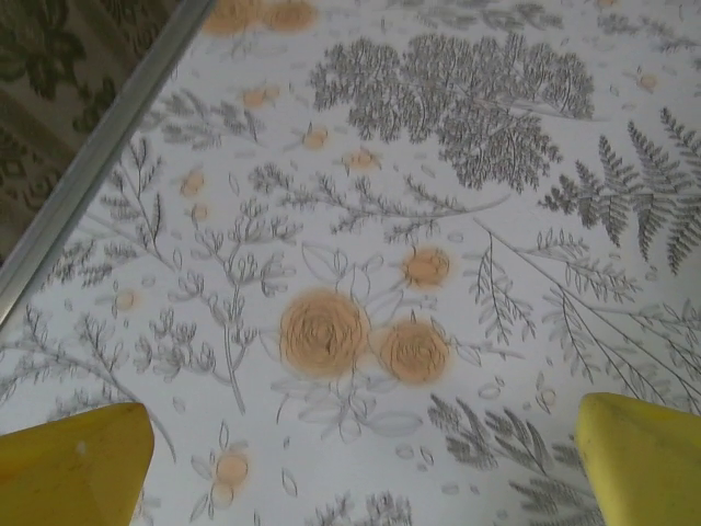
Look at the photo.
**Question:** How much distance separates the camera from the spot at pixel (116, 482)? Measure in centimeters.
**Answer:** 8

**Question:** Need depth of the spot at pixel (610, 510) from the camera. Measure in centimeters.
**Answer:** 8

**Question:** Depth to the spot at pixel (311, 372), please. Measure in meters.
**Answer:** 0.18

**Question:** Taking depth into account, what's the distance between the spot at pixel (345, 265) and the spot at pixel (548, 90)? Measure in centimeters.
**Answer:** 15

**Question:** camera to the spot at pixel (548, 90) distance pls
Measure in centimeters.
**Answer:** 23

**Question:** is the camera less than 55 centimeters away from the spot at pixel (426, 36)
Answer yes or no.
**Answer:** Yes

